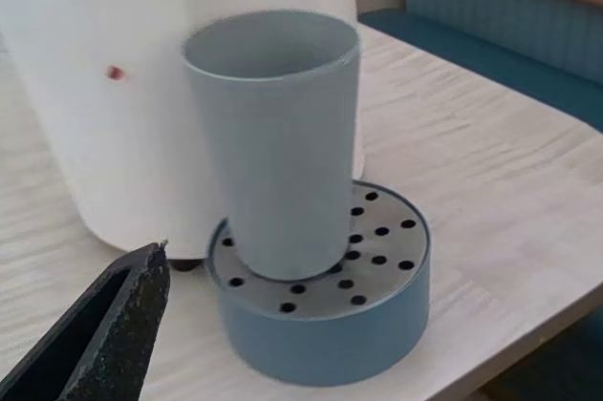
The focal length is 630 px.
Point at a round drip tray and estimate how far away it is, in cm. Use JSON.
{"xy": [320, 328], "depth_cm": 29.9}
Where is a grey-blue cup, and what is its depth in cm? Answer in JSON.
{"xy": [273, 59], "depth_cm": 29.7}
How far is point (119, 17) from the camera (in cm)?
29.1
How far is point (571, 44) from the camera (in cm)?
117.1
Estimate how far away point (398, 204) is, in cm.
35.9
